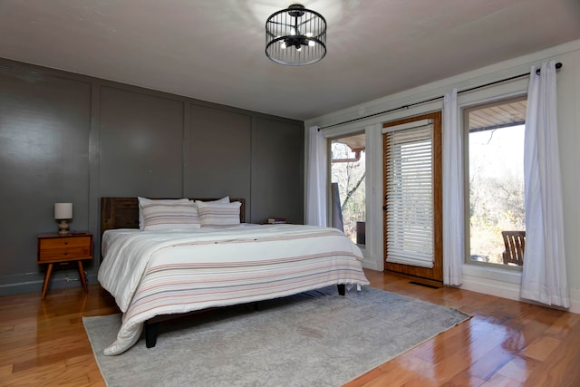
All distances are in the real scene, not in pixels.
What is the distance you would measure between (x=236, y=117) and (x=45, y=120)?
2462 millimetres

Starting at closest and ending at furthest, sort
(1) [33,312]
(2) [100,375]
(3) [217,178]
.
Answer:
(2) [100,375], (1) [33,312], (3) [217,178]

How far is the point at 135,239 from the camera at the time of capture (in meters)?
2.58

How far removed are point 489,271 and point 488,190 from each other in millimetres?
895

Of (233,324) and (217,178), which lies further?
(217,178)

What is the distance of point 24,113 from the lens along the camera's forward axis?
344 cm

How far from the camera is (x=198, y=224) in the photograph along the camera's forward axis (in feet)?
12.8

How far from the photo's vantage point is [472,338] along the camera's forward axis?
2260mm

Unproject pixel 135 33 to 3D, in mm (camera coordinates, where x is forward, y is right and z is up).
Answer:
(2775, -1359, 1410)

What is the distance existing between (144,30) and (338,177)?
3.64 m

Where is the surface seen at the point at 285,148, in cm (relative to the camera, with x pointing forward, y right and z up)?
(569, -9, 82)

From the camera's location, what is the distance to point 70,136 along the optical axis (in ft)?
12.1

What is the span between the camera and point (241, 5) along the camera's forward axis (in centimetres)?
238

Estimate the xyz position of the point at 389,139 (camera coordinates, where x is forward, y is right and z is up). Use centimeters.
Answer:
(455, 143, 78)

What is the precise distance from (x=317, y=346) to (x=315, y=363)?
22cm

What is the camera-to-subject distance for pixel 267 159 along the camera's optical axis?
215 inches

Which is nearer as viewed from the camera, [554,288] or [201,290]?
[201,290]

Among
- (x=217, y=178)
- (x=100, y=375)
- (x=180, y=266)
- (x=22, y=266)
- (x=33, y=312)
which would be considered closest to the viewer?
(x=100, y=375)

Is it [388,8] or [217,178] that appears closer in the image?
[388,8]

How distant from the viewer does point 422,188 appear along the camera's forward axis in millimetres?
4109

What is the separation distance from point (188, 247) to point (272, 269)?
738 millimetres

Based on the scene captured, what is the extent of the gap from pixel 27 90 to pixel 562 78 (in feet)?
18.0

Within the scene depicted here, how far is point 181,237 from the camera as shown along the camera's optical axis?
8.05ft
